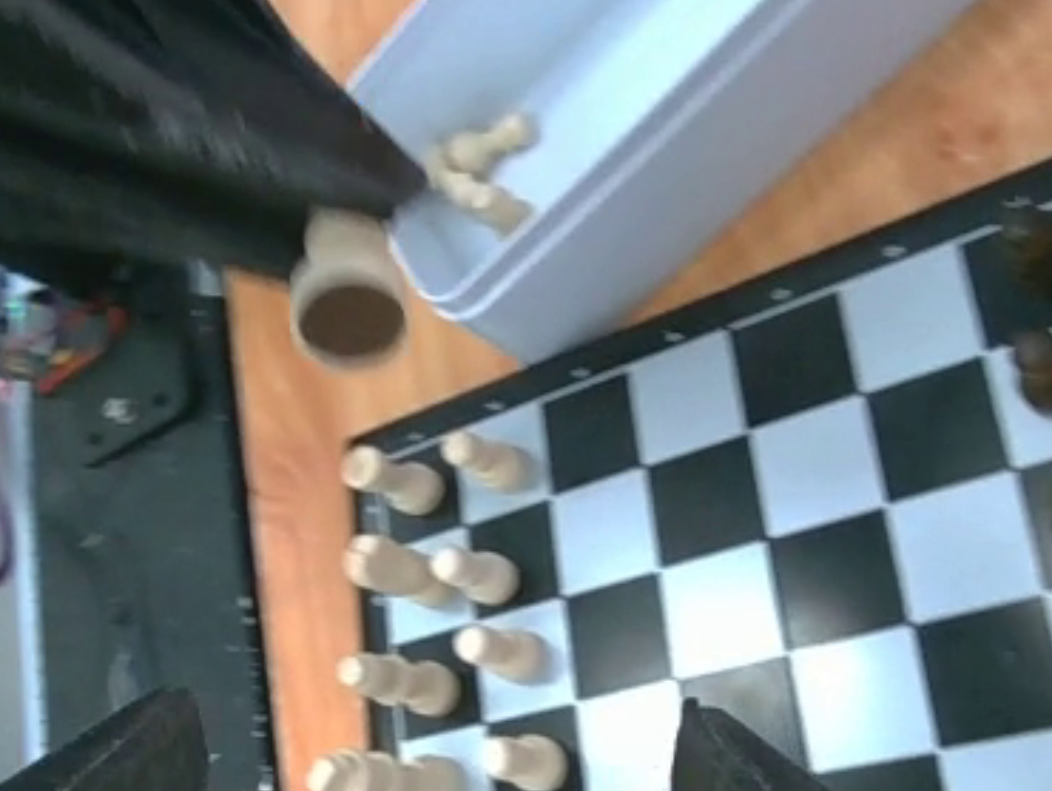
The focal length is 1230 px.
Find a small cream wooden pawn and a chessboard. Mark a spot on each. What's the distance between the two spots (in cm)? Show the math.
Small cream wooden pawn: pixel (382, 476), depth ~ 37.5 cm
Chessboard: pixel (976, 505), depth ~ 29.8 cm
Gap across the image ~ 15.2 cm
Depth gap = 37.5 - 29.8 = 7.7 cm
Straight-line distance = sqrt(gap across the image**2 + depth gap**2) = sqrt(15.2**2 + 7.7**2) = 17.0 cm
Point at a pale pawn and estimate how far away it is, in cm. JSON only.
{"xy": [490, 647], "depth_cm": 34.2}
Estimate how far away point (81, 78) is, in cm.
14.1
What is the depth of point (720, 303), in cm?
35.0
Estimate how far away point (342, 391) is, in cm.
45.1
